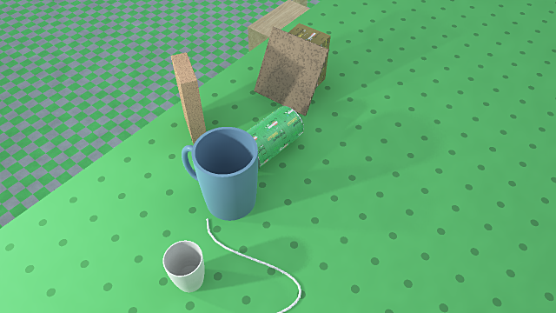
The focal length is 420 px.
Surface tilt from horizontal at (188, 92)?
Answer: ~90°
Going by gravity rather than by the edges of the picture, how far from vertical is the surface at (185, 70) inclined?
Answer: ~90°
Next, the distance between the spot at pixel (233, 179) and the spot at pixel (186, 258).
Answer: ~5.5 inches
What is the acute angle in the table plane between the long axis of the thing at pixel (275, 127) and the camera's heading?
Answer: ~43°
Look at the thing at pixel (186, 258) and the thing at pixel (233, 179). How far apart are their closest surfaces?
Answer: ~3.1 inches
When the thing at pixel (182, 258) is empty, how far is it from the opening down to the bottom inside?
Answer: ~2.6 inches
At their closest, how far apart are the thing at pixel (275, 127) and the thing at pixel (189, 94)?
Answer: ~2.6 inches
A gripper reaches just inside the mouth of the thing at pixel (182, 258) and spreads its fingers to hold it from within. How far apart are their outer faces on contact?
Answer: ~2.0 inches
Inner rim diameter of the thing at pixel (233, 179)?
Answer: ~3.4 inches
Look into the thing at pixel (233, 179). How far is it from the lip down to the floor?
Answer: ~5.0 inches
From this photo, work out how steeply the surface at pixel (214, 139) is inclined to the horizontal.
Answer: ~89°
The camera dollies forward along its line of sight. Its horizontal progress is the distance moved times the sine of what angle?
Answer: ~39°
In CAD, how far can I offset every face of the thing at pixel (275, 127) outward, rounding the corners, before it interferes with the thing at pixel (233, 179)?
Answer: ~0.8 inches
